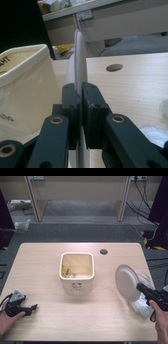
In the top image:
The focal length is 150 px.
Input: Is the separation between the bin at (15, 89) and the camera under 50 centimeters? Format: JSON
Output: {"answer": true}
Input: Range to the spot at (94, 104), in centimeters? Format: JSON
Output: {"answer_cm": 8}
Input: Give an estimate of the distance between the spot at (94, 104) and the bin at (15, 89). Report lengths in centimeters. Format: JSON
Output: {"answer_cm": 22}
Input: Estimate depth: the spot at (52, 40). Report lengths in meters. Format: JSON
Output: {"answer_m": 2.09}
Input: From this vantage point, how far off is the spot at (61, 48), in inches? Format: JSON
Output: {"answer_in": 102}
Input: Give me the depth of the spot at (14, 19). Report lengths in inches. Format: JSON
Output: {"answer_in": 58}
